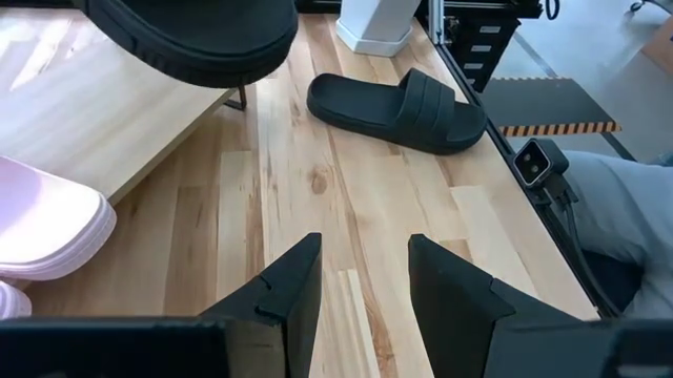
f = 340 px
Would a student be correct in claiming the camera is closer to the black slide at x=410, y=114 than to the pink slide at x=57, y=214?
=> no
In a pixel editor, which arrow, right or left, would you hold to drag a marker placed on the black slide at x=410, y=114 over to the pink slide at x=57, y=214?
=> left
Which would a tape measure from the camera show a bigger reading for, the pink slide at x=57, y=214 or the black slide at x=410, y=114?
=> the black slide
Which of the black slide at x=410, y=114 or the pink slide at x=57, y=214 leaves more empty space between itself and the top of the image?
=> the pink slide
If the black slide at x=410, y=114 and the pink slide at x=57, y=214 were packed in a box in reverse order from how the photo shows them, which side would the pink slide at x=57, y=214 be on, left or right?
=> right
